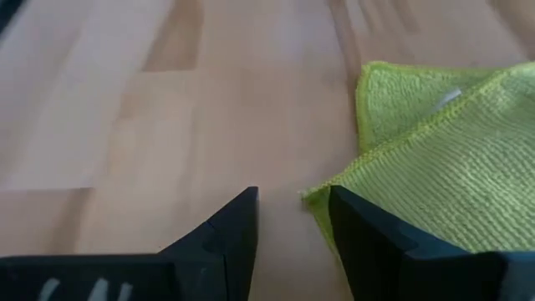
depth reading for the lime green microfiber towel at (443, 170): 11 cm
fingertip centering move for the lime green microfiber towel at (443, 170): 6 cm right, then 1 cm up
